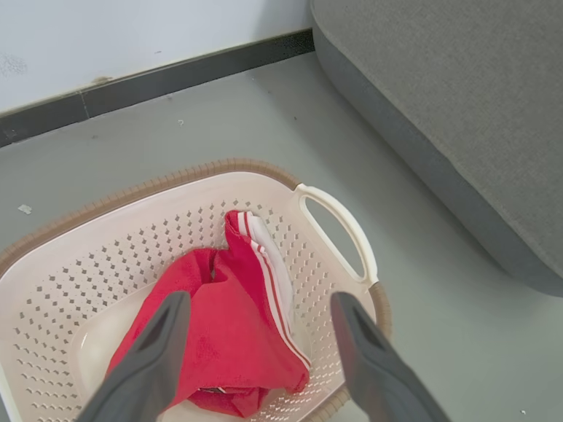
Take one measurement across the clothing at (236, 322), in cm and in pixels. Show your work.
Real span ≈ 18.2 cm
Edge pixels: (191, 402), (278, 250)
Span in the image = √((278 - 191)² + (402 - 250)²) = 175 px
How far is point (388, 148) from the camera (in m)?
0.614
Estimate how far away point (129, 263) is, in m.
0.368
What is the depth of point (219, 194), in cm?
36.2
